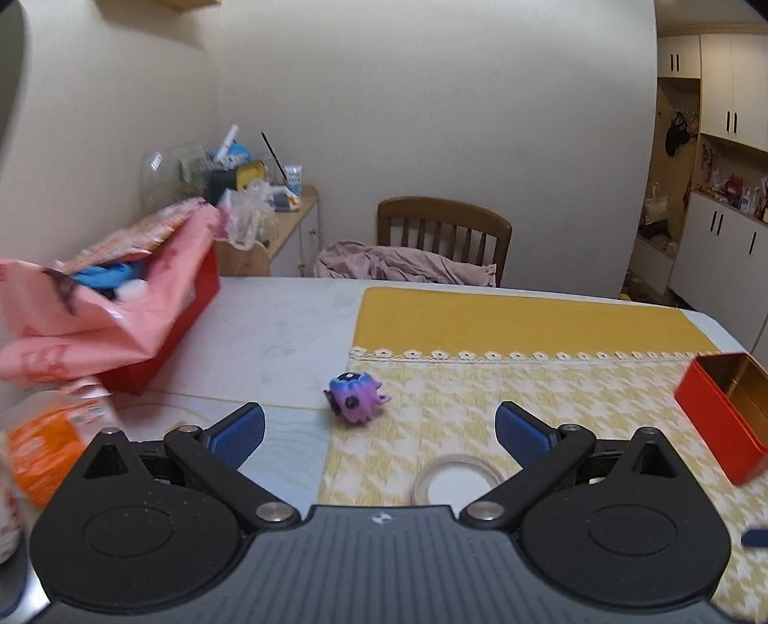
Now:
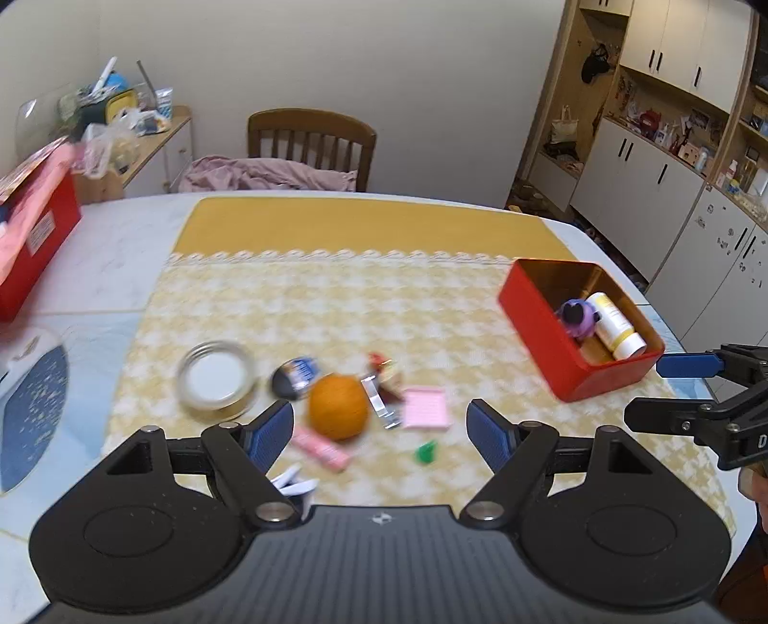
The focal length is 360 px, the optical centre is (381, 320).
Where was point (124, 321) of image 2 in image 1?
[310, 420]
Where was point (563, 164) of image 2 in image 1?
[658, 245]
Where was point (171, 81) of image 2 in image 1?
[299, 158]
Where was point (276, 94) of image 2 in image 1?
[405, 181]
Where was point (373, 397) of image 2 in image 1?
hidden
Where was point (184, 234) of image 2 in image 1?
[361, 325]
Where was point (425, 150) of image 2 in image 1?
[548, 242]
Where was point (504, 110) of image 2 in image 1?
[617, 197]
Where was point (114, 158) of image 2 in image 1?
[258, 230]
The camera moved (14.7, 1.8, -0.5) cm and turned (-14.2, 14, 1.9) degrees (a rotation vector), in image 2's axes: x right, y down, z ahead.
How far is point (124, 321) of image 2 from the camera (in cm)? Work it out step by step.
Same point in image 1: (310, 420)
Lens distortion: too large to triangulate
Estimated depth ≈ 34.4 cm
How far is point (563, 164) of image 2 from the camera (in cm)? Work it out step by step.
Same point in image 1: (658, 245)
Lens distortion: too large to triangulate
Estimated depth ≈ 251.7 cm
